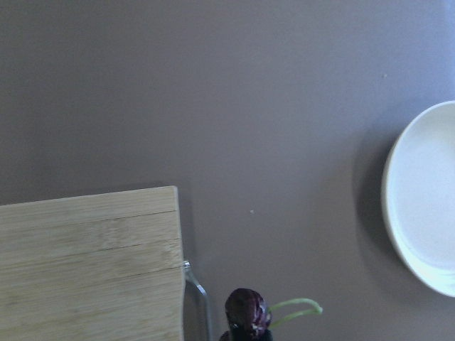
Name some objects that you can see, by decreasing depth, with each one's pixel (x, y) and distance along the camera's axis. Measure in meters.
1. white bowl: [418, 193], 0.343 m
2. wooden cutting board: [106, 267], 0.254 m
3. dark purple vegetable: [249, 317], 0.143 m

